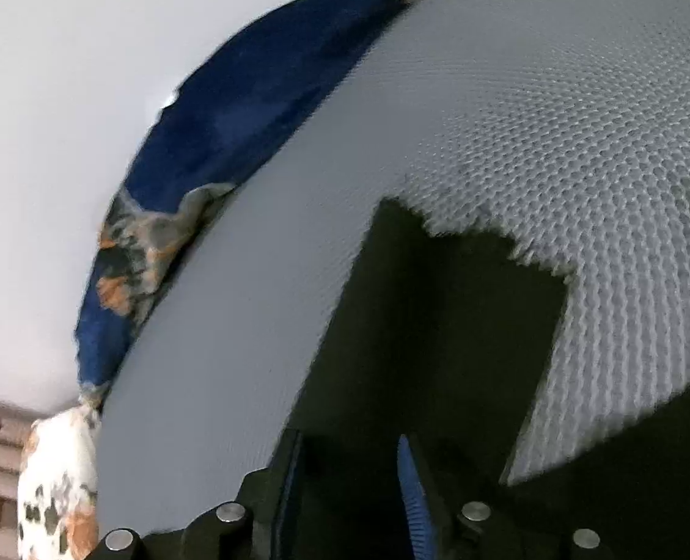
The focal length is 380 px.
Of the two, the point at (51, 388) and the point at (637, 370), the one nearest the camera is the point at (637, 370).
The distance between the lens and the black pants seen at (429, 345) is 14 cm.
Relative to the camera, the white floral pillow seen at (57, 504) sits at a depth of 57 cm.
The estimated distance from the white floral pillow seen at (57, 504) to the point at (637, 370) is 102 cm.
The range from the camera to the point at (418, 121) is 21 cm.
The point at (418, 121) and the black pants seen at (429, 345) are 14 cm apart.
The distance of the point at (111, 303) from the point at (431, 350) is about 52 cm.
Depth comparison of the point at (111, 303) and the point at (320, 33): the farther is the point at (111, 303).
